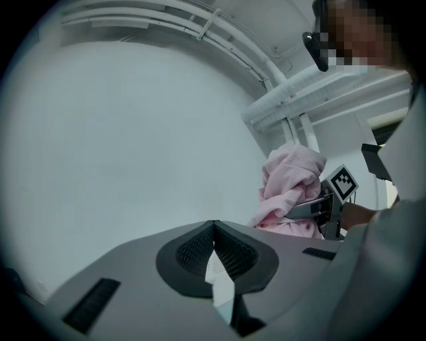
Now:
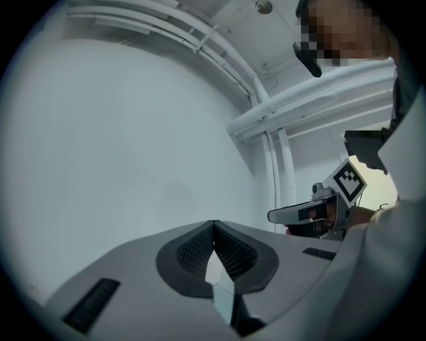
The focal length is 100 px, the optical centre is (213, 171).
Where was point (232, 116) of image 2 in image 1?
[246, 103]
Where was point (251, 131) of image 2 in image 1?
[269, 118]
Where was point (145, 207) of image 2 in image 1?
[150, 208]
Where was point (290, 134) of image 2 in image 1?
[314, 121]
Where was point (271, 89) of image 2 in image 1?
[286, 73]
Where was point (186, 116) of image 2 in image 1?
[195, 103]
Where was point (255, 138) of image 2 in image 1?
[275, 126]
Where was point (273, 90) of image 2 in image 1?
[289, 73]
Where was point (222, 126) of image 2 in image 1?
[237, 114]
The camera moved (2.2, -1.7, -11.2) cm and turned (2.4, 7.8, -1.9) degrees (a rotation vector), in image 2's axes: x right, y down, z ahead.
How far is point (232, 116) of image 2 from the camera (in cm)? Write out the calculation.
Same point in image 1: (246, 103)
Lens distortion: too large to triangulate
Depth ≈ 122.2 cm
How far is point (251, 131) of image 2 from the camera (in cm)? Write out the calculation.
Same point in image 1: (269, 118)
Lens distortion: too large to triangulate
Depth ≈ 103.6 cm
